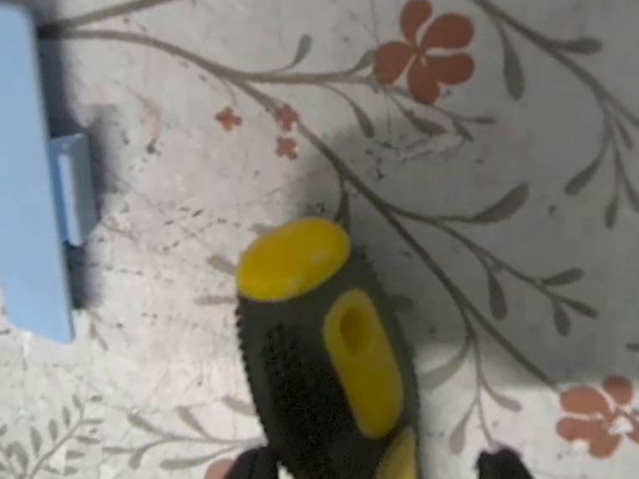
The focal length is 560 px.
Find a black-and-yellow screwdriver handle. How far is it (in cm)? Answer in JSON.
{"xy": [327, 359], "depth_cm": 8.8}
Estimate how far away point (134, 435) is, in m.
0.122
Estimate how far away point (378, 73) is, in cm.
9.6
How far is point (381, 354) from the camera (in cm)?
9.5
